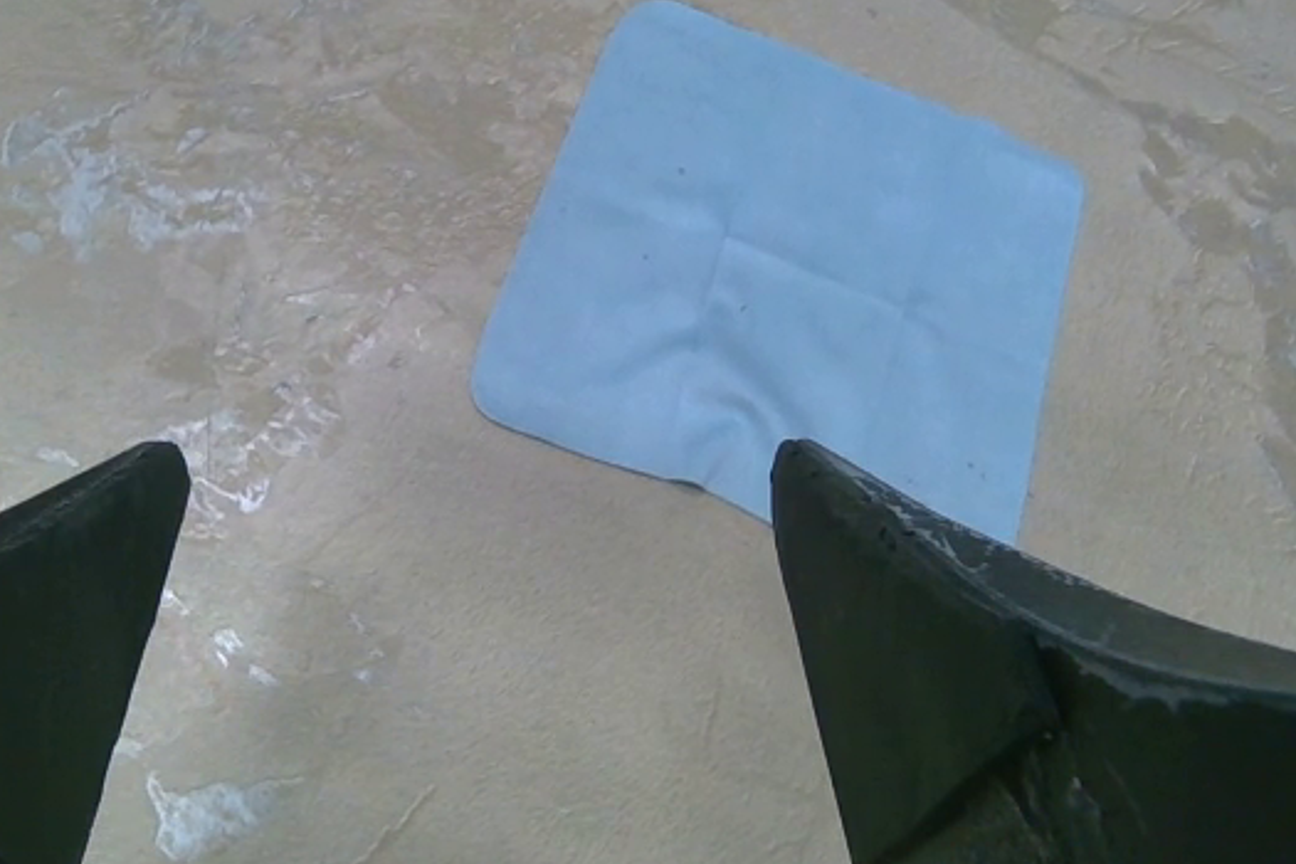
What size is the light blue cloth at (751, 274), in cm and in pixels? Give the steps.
Physical span ≈ 13.8 cm
Edges: (541, 196), (1043, 384)
Span in pixels = √((1043 − 541)² + (384 − 196)²) = 536 px
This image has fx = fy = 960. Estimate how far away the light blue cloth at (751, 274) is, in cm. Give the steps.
Distance from the camera = focal length × physical span / span in pixels = 960 × 13.8 / 536 = 24.7 cm
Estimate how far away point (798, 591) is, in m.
0.136
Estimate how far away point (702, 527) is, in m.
0.223
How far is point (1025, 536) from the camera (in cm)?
22.9
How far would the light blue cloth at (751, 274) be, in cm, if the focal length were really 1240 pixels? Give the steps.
Distance from the camera = focal length × physical span / span in pixels = 1240 × 13.8 / 536 = 31.9 cm
